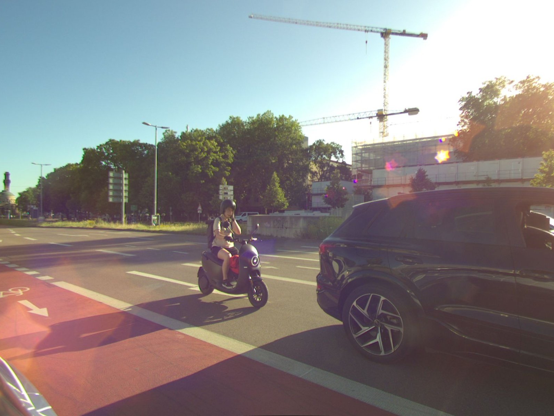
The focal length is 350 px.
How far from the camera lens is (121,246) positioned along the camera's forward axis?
52.6 feet

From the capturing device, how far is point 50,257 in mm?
12441

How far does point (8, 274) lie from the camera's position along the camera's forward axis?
8967 millimetres

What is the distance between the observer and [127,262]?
1060 cm

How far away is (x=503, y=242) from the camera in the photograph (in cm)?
272

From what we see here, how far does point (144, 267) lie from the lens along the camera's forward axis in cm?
964

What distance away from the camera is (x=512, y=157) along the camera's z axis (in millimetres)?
51416

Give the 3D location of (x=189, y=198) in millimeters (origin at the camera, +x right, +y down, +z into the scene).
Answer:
(-15774, -1694, 62751)

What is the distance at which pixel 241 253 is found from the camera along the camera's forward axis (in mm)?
5915

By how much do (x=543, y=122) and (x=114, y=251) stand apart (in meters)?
56.6

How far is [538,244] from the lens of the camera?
8.70ft

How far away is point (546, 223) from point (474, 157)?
56.2 metres

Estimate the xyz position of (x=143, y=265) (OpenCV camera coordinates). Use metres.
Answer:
(-3.85, 1.59, 10.14)

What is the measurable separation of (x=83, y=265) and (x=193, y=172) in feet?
168

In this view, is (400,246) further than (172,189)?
No

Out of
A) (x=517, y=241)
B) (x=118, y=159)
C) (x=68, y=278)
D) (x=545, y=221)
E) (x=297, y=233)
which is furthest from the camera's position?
(x=118, y=159)

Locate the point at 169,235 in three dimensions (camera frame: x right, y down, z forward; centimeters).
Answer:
(-690, 174, 2256)

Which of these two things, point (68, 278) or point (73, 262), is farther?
point (73, 262)

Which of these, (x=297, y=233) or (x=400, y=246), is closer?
(x=400, y=246)

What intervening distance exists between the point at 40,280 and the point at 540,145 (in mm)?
60531

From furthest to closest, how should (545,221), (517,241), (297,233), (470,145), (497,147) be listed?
(470,145) → (497,147) → (297,233) → (545,221) → (517,241)

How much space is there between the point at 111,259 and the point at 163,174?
161 feet

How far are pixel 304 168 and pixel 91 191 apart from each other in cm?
4930
